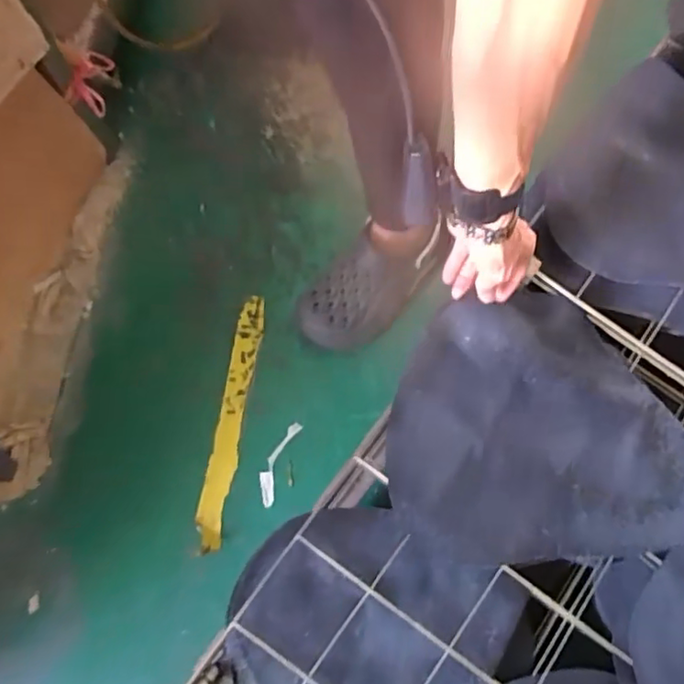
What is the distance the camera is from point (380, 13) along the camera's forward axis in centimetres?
47.4

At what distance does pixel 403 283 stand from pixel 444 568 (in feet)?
1.473

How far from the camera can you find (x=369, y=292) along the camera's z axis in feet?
2.951

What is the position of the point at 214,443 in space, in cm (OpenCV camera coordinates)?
(-19.0, 15.5, 92.4)

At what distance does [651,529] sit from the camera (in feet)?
2.033

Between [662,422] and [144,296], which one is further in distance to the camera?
[144,296]

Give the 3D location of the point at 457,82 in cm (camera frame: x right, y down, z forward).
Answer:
(8.1, -17.9, 42.8)

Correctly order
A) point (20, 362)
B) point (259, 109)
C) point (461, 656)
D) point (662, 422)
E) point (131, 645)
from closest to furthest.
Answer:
point (461, 656)
point (662, 422)
point (131, 645)
point (20, 362)
point (259, 109)

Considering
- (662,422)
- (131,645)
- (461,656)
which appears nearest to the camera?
(461,656)

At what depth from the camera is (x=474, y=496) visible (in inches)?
24.42

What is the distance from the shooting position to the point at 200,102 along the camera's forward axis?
1.083 meters

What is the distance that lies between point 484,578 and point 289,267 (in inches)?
22.48

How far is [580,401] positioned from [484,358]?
0.120m

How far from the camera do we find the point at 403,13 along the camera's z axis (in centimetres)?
46.9

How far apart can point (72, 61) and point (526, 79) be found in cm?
74.1

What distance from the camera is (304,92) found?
106.0 centimetres

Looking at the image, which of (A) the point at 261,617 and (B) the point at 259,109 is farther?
(B) the point at 259,109

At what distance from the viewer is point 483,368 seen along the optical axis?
25.89 inches

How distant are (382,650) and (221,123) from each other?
34.02 inches

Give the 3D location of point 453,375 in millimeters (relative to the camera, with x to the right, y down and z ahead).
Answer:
(123, 37, 651)

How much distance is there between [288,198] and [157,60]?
0.337m

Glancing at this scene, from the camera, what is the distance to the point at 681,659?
565mm

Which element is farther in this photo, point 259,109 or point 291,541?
point 259,109
